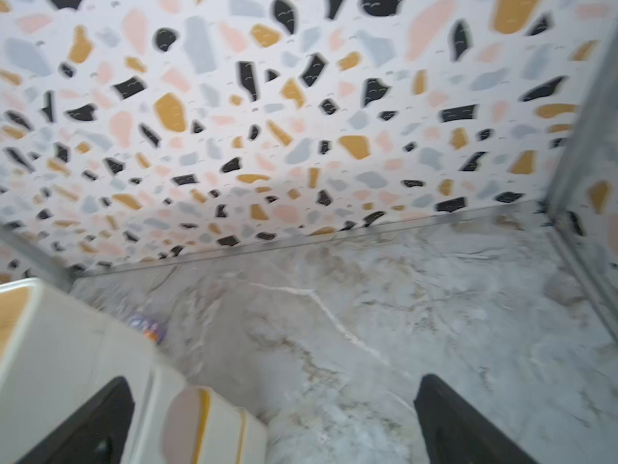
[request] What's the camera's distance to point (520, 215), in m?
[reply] 0.571 meters
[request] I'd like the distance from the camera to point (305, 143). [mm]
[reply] 509 millimeters
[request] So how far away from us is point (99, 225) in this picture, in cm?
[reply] 66.2 centimeters
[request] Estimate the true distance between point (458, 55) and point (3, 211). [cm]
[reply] 96.5 centimeters
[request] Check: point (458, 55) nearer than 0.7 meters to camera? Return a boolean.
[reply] true
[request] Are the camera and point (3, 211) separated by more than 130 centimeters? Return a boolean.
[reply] false
